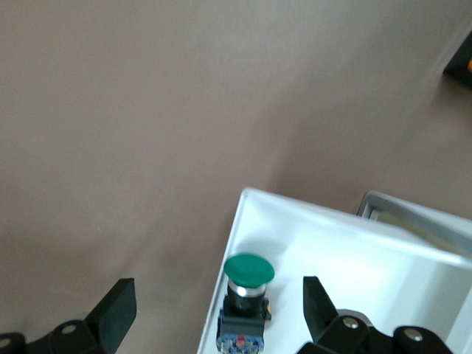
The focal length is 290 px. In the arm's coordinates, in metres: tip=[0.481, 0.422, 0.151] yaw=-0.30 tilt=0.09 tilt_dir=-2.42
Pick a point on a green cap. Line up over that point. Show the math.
Green cap: pixel (248, 269)
Spot straight below the gripper: (233, 205)
Error right in the picture: about 0.017 m
Error up in the picture: about -0.018 m
Picture right, in the arm's axes = (cos(yaw), sin(yaw)) = (cos(-0.30), sin(-0.30)) = (0.955, -0.296)
Picture up, in the arm's axes = (-sin(yaw), cos(yaw)) = (0.296, 0.955)
Move = error right * picture right + error up * picture up = 0.017 * (0.955, -0.296) + (-0.018) * (0.296, 0.955) = (0.011, -0.022) m
New position = tip + move = (0.481, 0.422) + (0.011, -0.022) = (0.492, 0.400) m
Length of the move = sqrt(0.011^2 + (-0.022)^2) = 0.025 m
Already lined up (within 0.02 m)? 0.025 >= 0.02, so no
